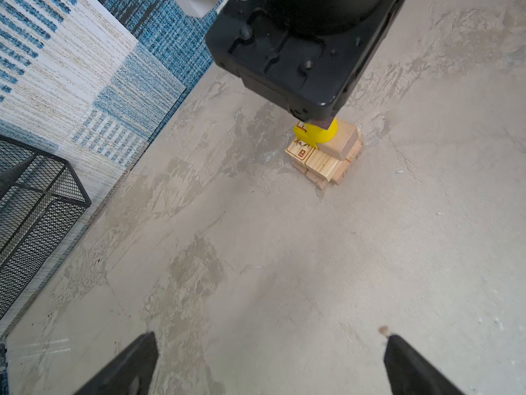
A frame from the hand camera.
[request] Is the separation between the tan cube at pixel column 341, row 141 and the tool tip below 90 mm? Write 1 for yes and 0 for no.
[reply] 0
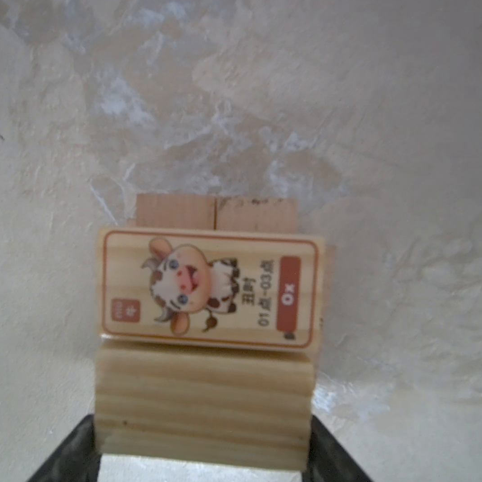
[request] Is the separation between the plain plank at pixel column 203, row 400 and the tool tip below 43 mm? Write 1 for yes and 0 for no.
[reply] 1
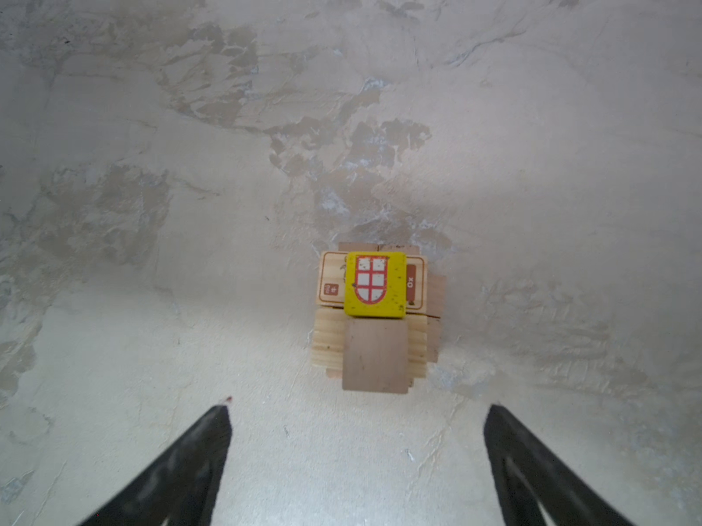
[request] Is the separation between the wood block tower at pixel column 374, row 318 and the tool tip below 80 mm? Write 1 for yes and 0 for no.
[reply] 1
